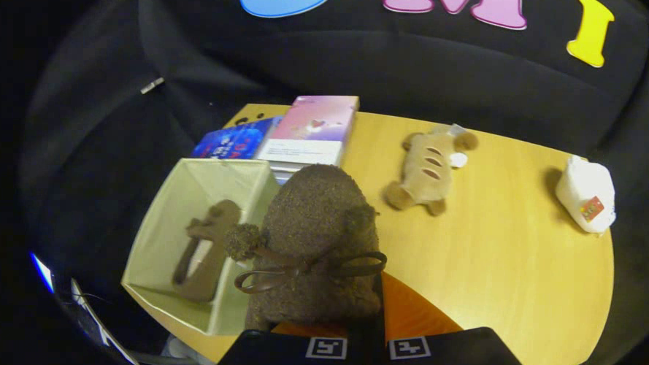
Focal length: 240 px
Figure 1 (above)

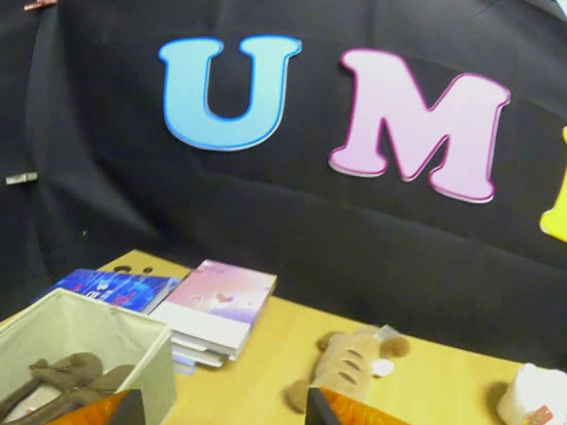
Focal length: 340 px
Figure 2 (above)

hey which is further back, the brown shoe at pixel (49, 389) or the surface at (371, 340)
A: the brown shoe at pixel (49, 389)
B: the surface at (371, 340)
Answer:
B
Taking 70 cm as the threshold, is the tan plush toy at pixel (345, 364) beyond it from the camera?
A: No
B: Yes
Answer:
A
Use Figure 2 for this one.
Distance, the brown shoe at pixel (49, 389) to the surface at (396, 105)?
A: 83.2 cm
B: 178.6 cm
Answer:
A
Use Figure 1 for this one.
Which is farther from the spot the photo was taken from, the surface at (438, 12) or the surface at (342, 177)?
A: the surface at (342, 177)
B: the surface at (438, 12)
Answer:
B
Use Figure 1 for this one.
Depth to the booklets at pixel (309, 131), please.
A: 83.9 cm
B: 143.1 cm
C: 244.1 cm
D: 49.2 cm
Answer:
D
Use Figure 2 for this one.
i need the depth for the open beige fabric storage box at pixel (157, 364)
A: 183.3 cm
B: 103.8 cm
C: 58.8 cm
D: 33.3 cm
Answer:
D
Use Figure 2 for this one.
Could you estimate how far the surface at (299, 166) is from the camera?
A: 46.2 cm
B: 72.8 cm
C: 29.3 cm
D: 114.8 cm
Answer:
B
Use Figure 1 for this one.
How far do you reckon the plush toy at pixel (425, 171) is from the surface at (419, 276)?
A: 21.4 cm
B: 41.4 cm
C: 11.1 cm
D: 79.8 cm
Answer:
A
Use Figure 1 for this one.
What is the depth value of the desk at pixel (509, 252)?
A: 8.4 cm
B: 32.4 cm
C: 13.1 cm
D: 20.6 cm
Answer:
B
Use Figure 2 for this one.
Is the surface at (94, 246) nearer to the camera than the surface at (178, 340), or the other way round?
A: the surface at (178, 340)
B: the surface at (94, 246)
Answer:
A
